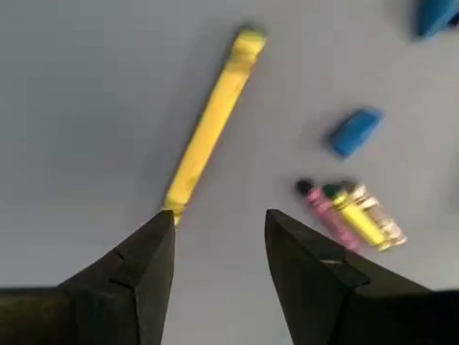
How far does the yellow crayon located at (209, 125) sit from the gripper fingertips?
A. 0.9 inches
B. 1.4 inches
B.
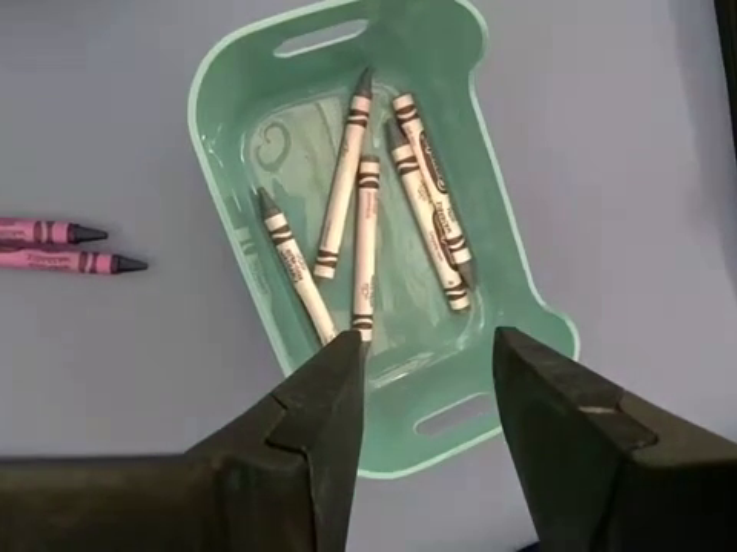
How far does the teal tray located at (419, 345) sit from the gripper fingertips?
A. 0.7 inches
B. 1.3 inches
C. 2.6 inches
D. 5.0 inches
D.
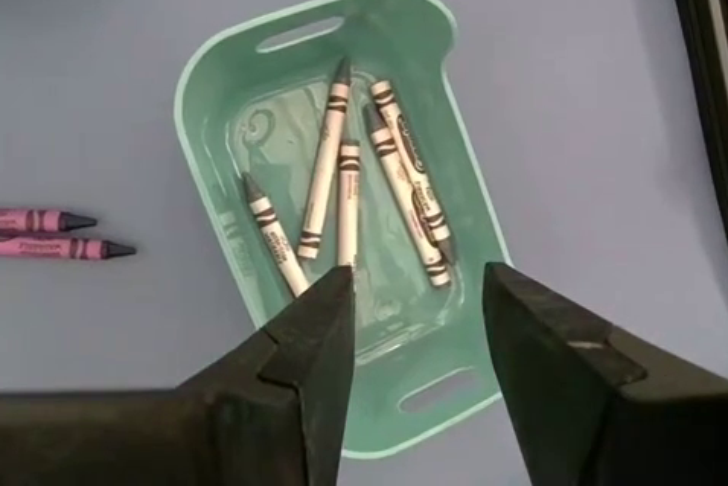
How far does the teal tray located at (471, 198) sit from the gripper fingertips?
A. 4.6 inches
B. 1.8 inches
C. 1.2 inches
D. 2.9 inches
A.
